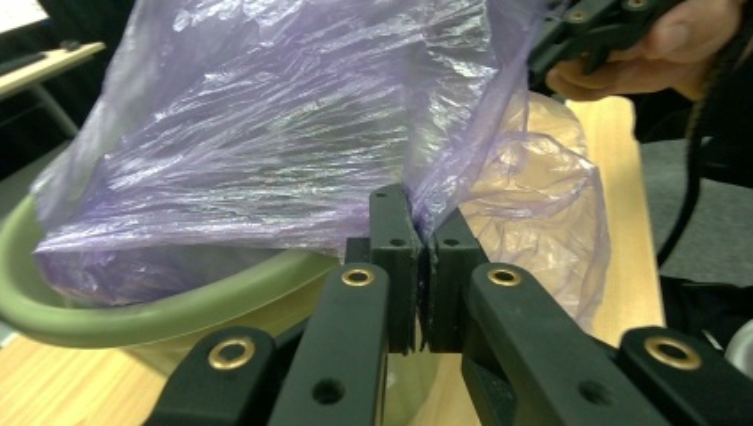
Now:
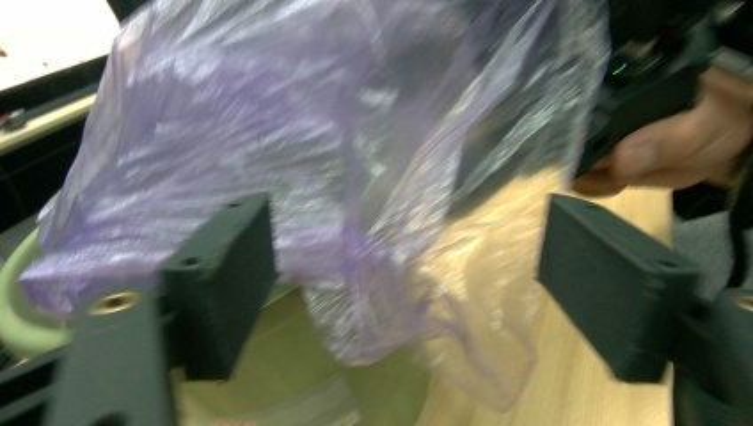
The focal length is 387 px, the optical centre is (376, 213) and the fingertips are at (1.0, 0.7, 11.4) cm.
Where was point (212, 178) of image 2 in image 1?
[264, 139]
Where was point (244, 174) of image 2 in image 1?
[301, 136]
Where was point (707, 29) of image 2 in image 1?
out of view
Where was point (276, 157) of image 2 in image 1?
[338, 116]
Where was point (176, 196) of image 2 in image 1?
[222, 159]
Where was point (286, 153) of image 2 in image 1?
[350, 113]
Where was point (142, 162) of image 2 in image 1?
[185, 118]
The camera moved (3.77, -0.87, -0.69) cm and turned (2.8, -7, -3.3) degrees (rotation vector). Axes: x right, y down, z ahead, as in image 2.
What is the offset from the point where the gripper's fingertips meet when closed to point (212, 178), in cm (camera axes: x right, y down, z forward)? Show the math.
Same point in image 1: (264, 139)
Lens distortion: small
Without the rotation = (264, 139) rotated by (-2.8, 7, 3.3) degrees = (318, 155)
Parallax in x = 318 - 212 = 106 px
Pixels from centre = 318 - 376 = -58 px
Depth = (focal length * move right - pixels from centre * move ahead) / parallax = (387 * 3.77 - (-58) * (-0.69)) / 106 = (1458.99 - 40.02) / 106 = 1418.97 / 106 = 13.4 cm
Right of the camera = (x - centre x) * depth / focal length = (212 - 376) * 13.4 / 387 = -5.7 cm
Down from the camera = (y - centre y) * depth / focal length = (178 - 213) * 13.4 / 387 = -1.2 cm
From the fingertips = (right, down, depth) - fingertips = (-5.7, -1.2, 13.4) - (1.0, 0.7, 11.4) = (-6.7, -1.9, 2.0) cm
Is that point where the fingertips would close? no
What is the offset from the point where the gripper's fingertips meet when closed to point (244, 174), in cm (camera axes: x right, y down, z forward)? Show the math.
Same point in image 1: (301, 136)
Lens distortion: small
Without the rotation = (301, 136) rotated by (-2.8, 7, 3.3) degrees = (353, 154)
Parallax in x = 353 - 244 = 109 px
Pixels from centre = 353 - 376 = -23 px
Depth = (focal length * move right - pixels from centre * move ahead) / parallax = (387 * 3.77 - (-23) * (-0.69)) / 109 = (1458.99 - 15.87) / 109 = 1443.12 / 109 = 13.2 cm
Right of the camera = (x - centre x) * depth / focal length = (244 - 376) * 13.2 / 387 = -4.5 cm
Down from the camera = (y - centre y) * depth / focal length = (174 - 213) * 13.2 / 387 = -1.3 cm
From the fingertips = (right, down, depth) - fingertips = (-4.5, -1.3, 13.2) - (1.0, 0.7, 11.4) = (-5.5, -2.0, 1.8) cm
Is that point where the fingertips would close? no
